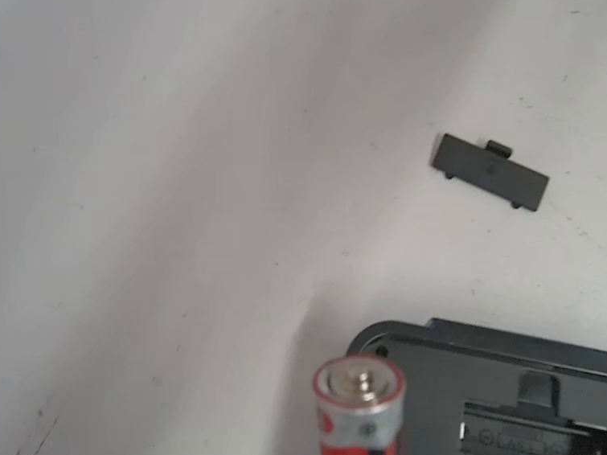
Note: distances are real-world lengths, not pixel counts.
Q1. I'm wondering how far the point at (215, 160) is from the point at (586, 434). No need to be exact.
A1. 7 inches.

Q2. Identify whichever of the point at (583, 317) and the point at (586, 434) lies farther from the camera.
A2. The point at (583, 317).

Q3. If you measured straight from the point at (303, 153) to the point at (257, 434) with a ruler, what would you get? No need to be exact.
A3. 5 inches.

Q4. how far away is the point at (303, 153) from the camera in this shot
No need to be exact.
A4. 10 inches.

